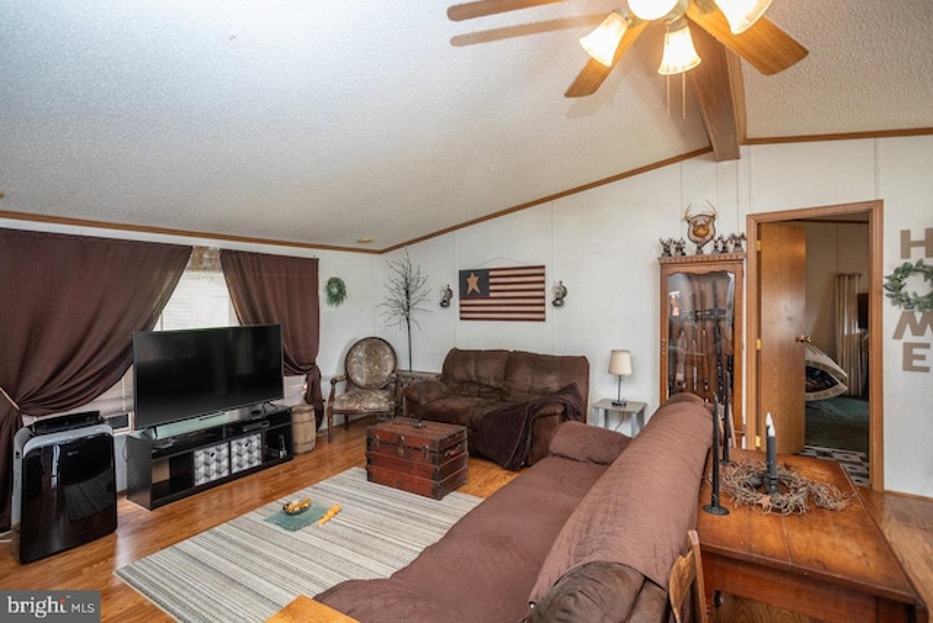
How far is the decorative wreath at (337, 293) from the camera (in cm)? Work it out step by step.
Edge pixels: (335, 276), (335, 306)
Physical size ≈ 36.0 cm
Apparent size = 306 − 276 = 30 px
Focal length ≈ 450 px
Depth = focal length × physical size / apparent size = 450 × 36.0 / 30 = 540.0 cm
